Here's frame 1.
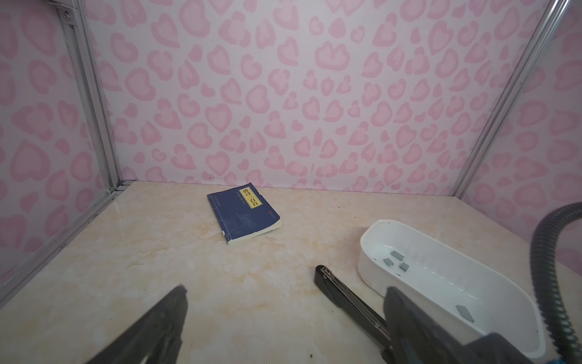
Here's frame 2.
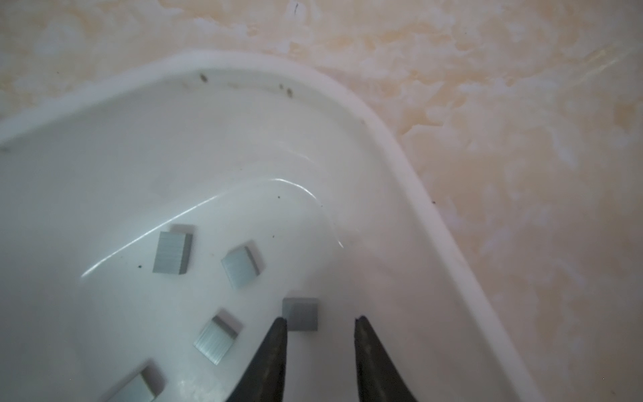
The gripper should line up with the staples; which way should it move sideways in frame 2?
left
